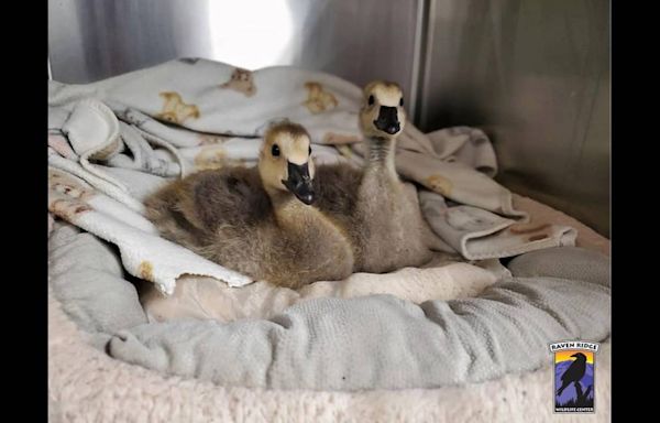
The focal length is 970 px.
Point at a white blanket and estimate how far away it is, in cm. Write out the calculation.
Position in the image: (229, 130)
Edge pixels: (48, 139), (572, 231)
Size in pixels = sqrt((572 - 48)^2 + (231 - 139)^2) = 532 px
Physical size ≈ 56.0 cm
Distance = focal length * physical size / size in pixels = 970 * 56.0 / 532 = 102.1 cm
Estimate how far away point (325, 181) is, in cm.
91.0
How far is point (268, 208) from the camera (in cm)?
85.0
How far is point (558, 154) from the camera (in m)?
0.953
